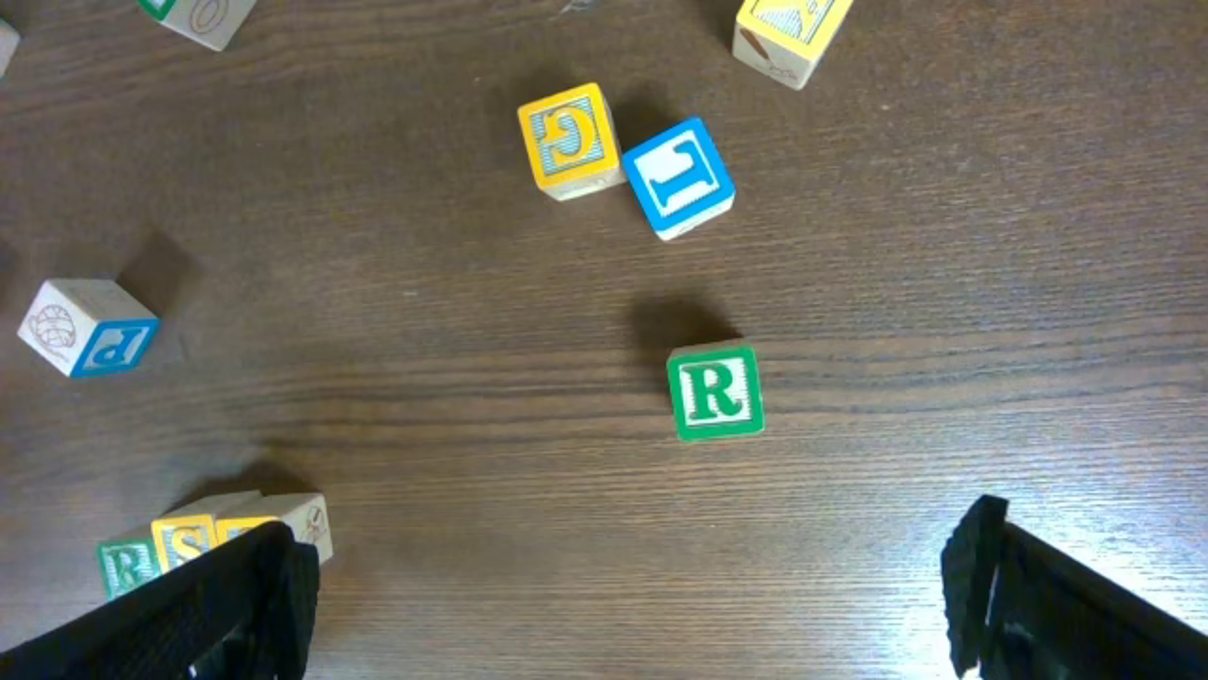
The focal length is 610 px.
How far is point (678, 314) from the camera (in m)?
0.243
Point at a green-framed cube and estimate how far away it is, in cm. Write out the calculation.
Position in the image: (710, 369)
Edge pixels: (710, 346), (721, 436)
Size in pixels = √((721 − 710)² + (436 − 346)²) = 91 px
Actual size ≈ 3.2 cm
Distance from the camera = focal length × actual size / size in pixels = 610 × 3.2 / 91 = 21.5 cm
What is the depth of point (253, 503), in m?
0.268
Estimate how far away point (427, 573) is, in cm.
27.1
